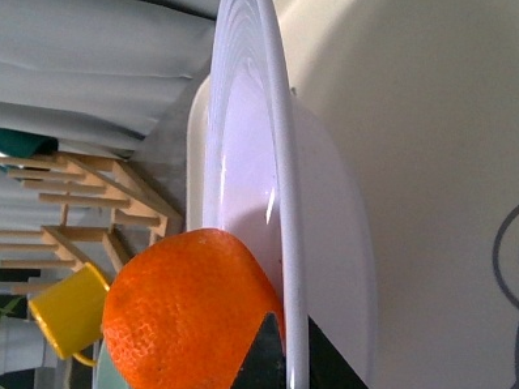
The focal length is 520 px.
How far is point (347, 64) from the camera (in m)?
0.235
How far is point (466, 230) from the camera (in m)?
0.167
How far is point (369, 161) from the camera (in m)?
0.216
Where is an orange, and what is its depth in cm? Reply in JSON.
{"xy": [186, 307], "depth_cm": 16.2}
